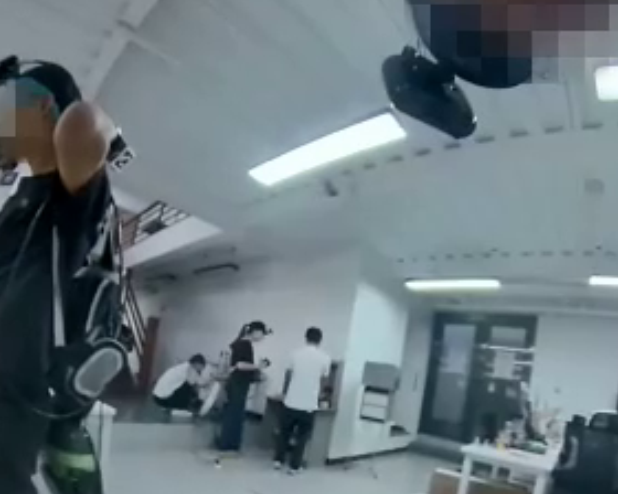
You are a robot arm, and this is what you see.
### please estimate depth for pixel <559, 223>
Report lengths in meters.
2.827 m.

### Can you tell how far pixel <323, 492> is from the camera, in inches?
92.0 in.

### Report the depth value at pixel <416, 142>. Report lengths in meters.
2.497 m.

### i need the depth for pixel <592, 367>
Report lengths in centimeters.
359.3 cm.

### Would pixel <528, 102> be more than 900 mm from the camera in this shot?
Yes.

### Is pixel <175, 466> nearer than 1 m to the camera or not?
No.

